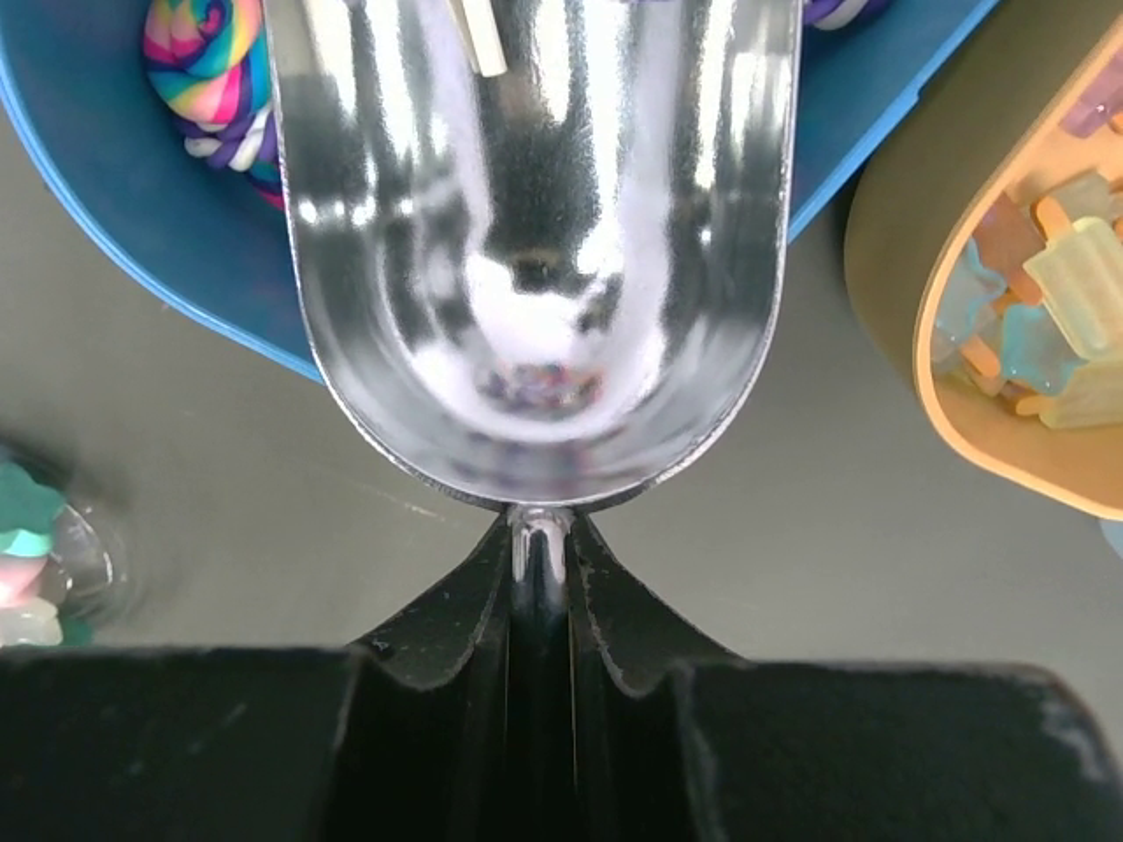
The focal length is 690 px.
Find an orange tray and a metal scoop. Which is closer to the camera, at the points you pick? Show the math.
Orange tray: pixel (1036, 369), depth ≈ 13.9 cm
Metal scoop: pixel (536, 230), depth ≈ 9.3 cm
Depths: 9.3 < 13.9
Closer to the camera: metal scoop
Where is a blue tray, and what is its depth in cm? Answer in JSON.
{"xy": [160, 230], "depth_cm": 10.3}
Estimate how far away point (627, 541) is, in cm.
19.1
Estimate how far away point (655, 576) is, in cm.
19.9
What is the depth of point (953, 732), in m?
0.032
